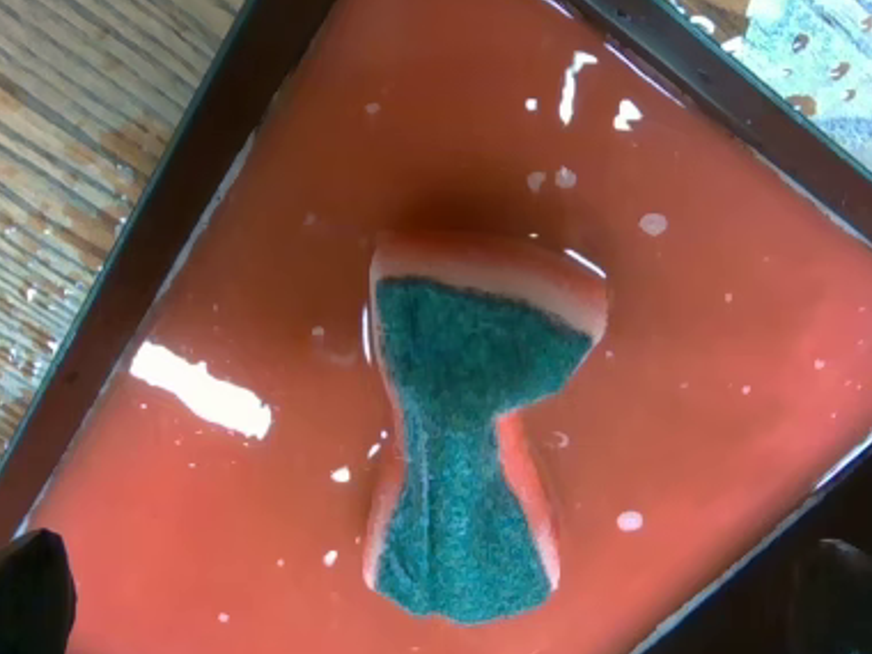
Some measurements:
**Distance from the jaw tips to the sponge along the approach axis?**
~67 mm

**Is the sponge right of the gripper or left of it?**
right

